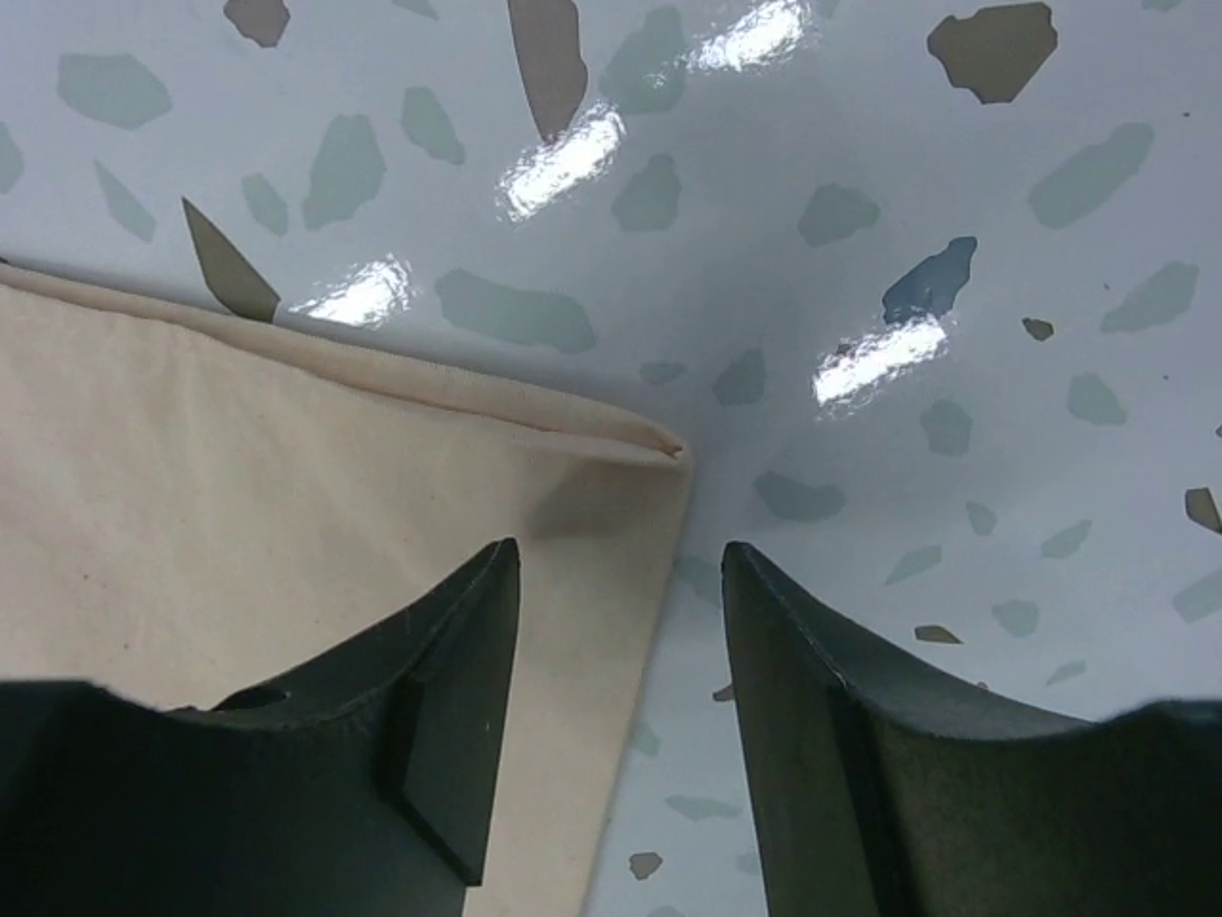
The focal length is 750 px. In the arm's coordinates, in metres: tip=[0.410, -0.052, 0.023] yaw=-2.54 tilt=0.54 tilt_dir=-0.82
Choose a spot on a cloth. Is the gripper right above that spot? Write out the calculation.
Cloth: at (231, 491)
Going straight down, the gripper lands at: (624, 538)
Gap right in the picture ~ -0.085 m
Gap up in the picture ~ 0.009 m
Picture right, in the arm's axes = (cos(yaw), sin(yaw)) = (cos(-2.54), sin(-2.54)) = (-0.824, -0.566)
Picture up, in the arm's axes = (-sin(yaw), cos(yaw)) = (0.566, -0.824)
Move = gap right * picture right + gap up * picture up = -0.085 * (-0.824, -0.566) + 0.009 * (0.566, -0.824) = (0.075, 0.041) m
Target = tip + move = (0.410, -0.052) + (0.075, 0.041) = (0.485, -0.011) m
Distance to move = sqrt(0.075**2 + 0.041**2) = 0.085 m
Lined up (within 0.02 m)? 0.085 >= 0.02, so no
